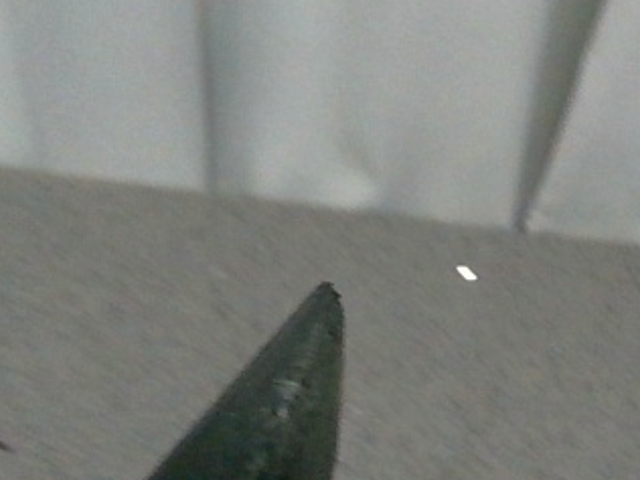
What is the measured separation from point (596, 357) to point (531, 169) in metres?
0.118

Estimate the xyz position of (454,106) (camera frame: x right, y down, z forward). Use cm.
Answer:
(7.6, -7.5, 44.5)

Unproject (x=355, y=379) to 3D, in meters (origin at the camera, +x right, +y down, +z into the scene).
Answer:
(0.018, 0.066, 0.394)

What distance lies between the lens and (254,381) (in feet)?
0.273

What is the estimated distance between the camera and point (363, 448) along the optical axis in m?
0.365

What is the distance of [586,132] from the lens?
0.444m

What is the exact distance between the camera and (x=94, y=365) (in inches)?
15.51

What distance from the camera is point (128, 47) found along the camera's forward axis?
0.445 m

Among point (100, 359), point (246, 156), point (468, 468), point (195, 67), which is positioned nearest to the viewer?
point (468, 468)

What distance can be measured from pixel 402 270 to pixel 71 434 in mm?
184

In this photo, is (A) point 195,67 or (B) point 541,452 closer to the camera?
(B) point 541,452

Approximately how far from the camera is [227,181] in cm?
50.7

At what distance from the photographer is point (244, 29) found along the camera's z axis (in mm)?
440

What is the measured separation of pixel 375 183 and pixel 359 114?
4.8 centimetres

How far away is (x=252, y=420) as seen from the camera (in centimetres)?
7.7

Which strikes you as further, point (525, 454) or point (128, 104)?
point (128, 104)

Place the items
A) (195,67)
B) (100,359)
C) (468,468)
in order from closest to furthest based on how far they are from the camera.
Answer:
(468,468)
(100,359)
(195,67)

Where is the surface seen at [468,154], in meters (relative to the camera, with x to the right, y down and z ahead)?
(0.087, -0.050, 0.465)

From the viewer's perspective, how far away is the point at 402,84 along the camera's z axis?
1.448ft

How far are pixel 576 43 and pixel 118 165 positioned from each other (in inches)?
10.92

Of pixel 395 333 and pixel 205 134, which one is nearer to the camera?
pixel 395 333

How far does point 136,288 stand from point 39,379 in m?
0.067

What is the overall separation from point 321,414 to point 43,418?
12.38 inches
